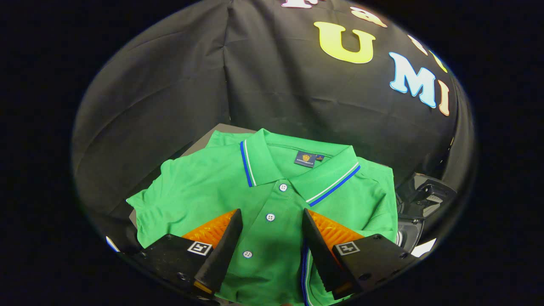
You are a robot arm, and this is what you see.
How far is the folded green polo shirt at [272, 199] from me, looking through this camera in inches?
6.5 inches
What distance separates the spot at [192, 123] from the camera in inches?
22.6 inches
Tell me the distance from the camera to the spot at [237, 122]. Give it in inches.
31.0 inches
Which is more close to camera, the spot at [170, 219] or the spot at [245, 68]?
the spot at [170, 219]
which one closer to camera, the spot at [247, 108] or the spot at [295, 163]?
the spot at [295, 163]
